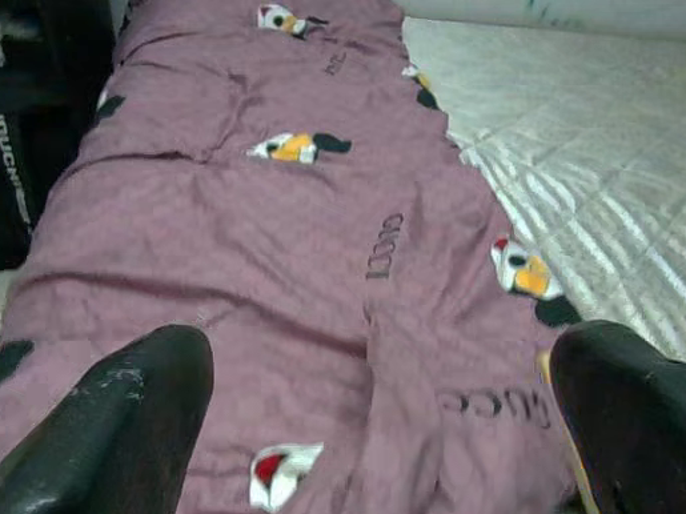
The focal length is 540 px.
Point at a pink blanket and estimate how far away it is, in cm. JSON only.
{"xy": [333, 269], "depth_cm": 49.3}
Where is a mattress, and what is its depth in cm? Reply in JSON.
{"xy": [622, 152], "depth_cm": 80.8}
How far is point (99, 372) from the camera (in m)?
0.07
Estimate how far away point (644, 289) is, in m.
0.56
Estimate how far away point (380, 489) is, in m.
0.24
